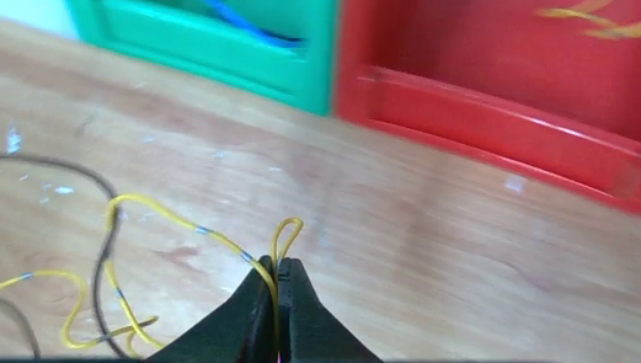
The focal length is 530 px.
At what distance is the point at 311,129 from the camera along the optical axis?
24.2 cm

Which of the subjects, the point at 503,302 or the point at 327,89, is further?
the point at 503,302

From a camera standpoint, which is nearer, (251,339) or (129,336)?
(251,339)

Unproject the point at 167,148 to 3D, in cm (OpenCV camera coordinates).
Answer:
(-7.5, -1.6, 25.8)

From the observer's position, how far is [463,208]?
0.225 m

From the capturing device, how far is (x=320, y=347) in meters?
0.083

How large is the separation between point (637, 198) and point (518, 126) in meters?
0.046

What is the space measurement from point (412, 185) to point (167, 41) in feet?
0.391

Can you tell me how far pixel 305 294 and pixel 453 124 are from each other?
0.104m

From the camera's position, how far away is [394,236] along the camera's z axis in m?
0.231

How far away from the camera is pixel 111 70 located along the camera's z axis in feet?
0.877

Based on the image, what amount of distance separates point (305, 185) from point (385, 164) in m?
0.037

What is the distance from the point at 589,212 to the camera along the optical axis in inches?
8.43

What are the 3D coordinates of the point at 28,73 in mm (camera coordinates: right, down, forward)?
(-156, -58, 279)

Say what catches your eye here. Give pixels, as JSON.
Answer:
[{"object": "yellow cable", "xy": [192, 225]}]

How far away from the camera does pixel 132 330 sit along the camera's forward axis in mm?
256

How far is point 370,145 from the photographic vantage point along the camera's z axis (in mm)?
235

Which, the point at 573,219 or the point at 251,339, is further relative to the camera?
the point at 573,219
